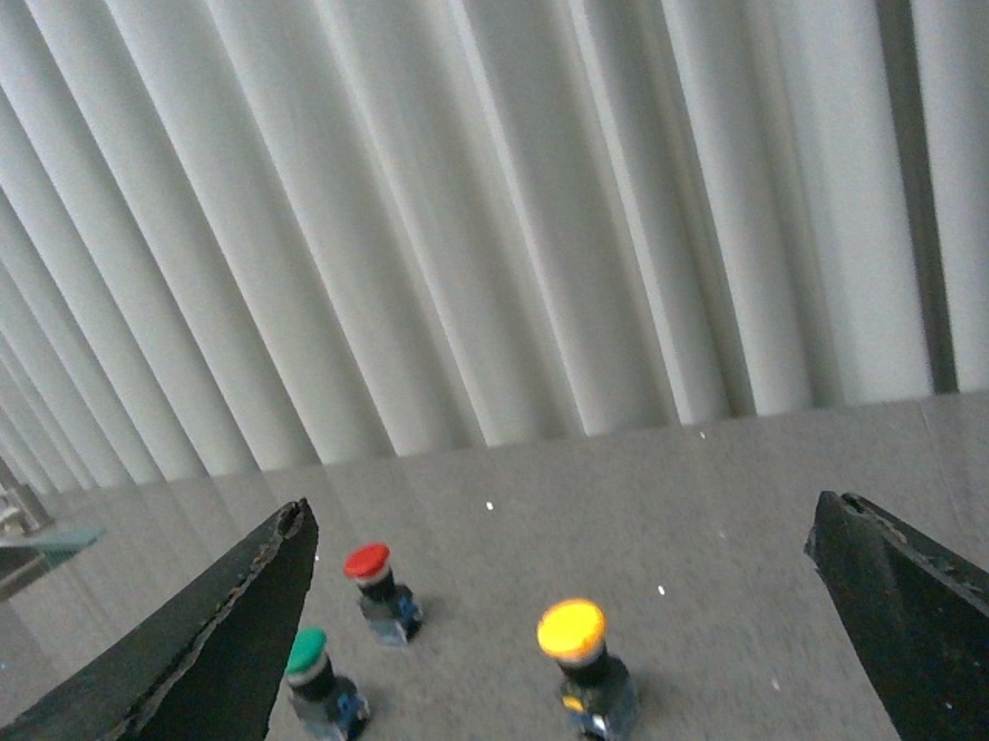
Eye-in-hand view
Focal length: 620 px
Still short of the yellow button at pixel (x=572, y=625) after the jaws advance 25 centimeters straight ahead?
no

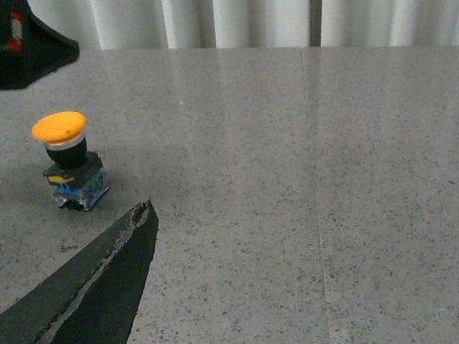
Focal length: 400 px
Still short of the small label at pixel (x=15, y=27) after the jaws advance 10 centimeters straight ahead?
yes

